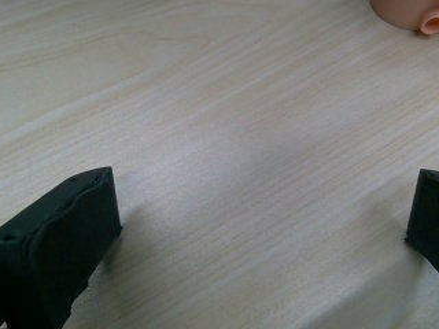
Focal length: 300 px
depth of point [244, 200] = 10.2 cm
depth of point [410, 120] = 11.1 cm
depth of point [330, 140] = 11.0 cm
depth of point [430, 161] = 10.3 cm
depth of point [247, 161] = 10.8 cm
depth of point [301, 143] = 11.0 cm
